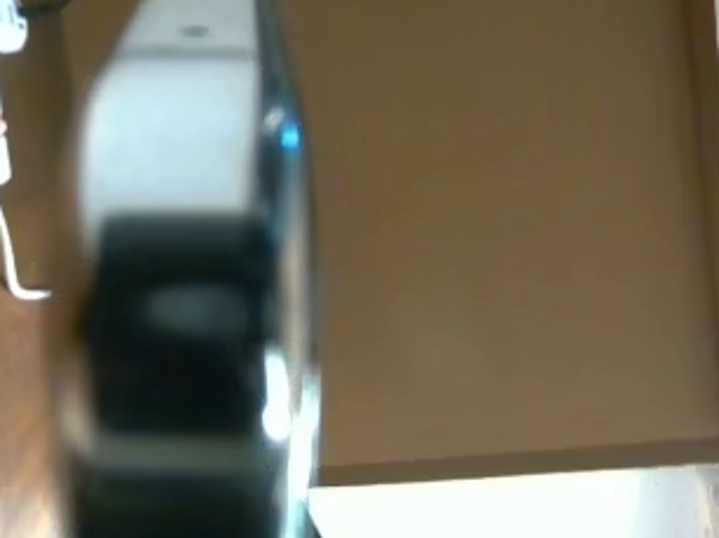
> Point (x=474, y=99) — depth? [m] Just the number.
0.980
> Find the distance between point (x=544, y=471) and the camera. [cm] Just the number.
105.0
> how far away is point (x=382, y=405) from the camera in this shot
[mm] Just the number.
1030
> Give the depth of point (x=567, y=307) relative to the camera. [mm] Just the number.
1028
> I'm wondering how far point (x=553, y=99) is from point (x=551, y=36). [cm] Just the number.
7.8
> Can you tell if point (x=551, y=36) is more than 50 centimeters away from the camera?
Yep
